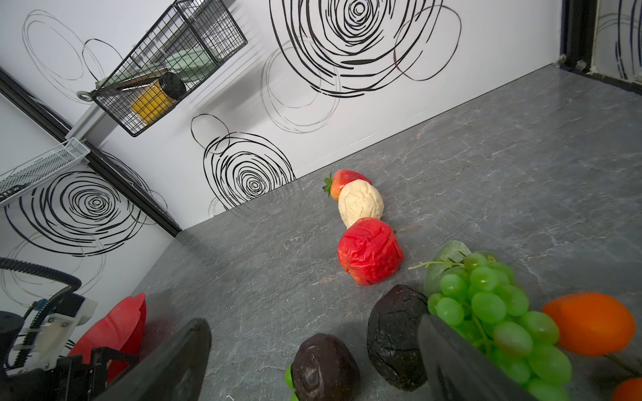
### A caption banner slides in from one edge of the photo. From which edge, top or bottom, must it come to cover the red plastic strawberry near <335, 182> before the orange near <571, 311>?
top

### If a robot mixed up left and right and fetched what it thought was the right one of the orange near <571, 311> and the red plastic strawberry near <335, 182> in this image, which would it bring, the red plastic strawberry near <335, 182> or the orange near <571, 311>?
the red plastic strawberry

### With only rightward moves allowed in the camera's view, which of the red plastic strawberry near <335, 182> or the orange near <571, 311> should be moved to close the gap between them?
the red plastic strawberry

